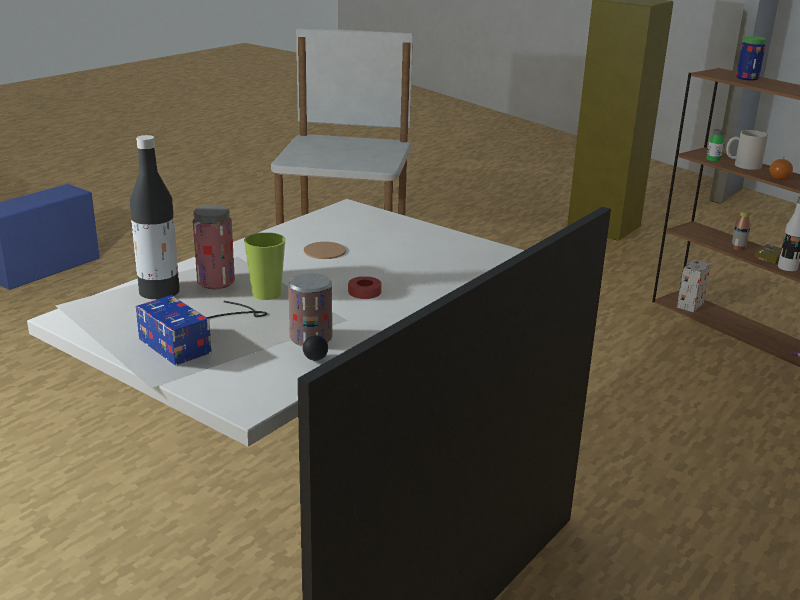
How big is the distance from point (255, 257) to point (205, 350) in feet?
0.771

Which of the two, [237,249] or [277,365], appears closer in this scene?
[277,365]

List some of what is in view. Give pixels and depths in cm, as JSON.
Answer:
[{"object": "coaster", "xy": [324, 250], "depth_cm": 198.1}]

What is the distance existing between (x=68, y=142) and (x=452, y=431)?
3.967 meters

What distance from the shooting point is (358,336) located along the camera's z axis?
1.638 m

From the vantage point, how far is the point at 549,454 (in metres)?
1.984

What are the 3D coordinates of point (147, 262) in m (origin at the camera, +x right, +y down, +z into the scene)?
(-0.466, -0.069, 1.718)

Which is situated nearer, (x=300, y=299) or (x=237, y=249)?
(x=300, y=299)

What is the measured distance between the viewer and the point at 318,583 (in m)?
1.384

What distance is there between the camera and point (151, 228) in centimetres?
168.9

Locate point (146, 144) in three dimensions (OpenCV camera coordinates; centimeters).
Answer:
(-44.8, -27.5, 164.6)

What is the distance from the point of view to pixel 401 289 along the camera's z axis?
1822 millimetres

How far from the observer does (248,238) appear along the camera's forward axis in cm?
175.0

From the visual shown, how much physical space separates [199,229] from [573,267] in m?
0.719

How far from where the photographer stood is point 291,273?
187.7cm

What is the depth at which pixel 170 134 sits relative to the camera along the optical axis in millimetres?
5132

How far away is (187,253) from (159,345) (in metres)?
2.126
